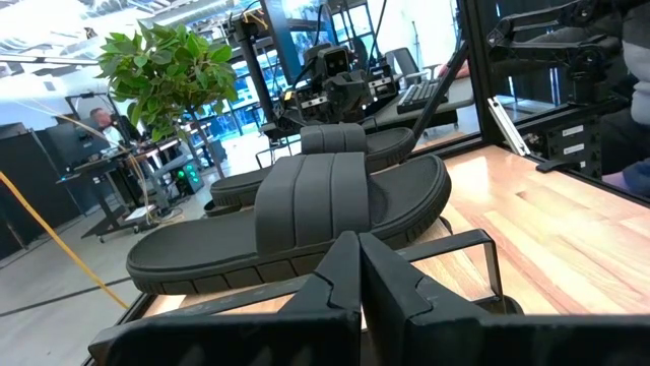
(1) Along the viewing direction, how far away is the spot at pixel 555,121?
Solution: 72.6 cm
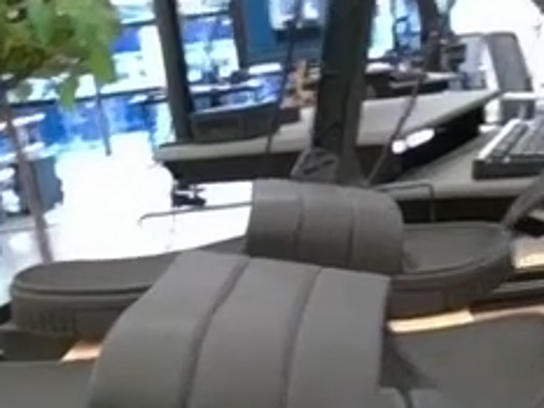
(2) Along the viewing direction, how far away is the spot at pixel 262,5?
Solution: 119.7 cm
